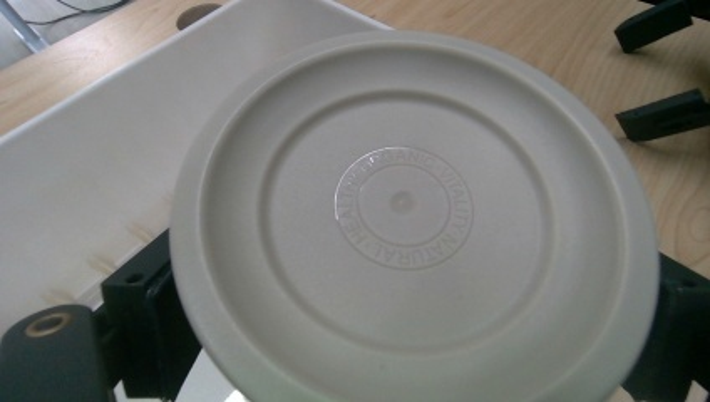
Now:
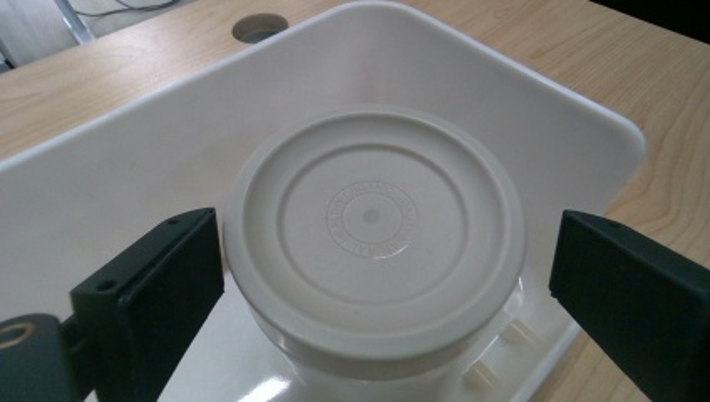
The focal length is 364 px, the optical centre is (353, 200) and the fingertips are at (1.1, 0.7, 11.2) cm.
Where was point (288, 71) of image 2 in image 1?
[213, 50]
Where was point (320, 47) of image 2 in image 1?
[237, 28]
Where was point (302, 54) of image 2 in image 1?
[222, 36]
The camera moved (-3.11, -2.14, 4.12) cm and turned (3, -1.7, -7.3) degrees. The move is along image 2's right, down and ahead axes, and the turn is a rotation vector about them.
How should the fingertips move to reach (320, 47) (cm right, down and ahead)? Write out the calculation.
Match in image 1: (237, 28)
Lens distortion: small
With the camera's turn undone = (237, 28) rotated by (-3, 1.7, 7.3) degrees = (272, 40)
Disparity in x = 272 - 320 = -48 px
Pixels from centre = 272 - 353 = -81 px
Depth = (focal length × move right - pixels from centre × move ahead) / disparity = (364 × (-3.11) - (-81) × 4.12) / (-48) = (-1132.04 - (-333.72)) / (-48) = -798.32 / (-48) = 16.6 cm
Right of the camera = (x - centre x) × depth / focal length = (320 - 353) × 16.6 / 364 = -1.5 cm
Down from the camera = (y - centre y) × depth / focal length = (47 - 200) × 16.6 / 364 = -7.0 cm
Offset = (right, down, depth) - fingertips = (-1.5, -7.0, 16.6) - (1.1, 0.7, 11.2) = (-2.6, -7.7, 5.4) cm
Between the fingers? no
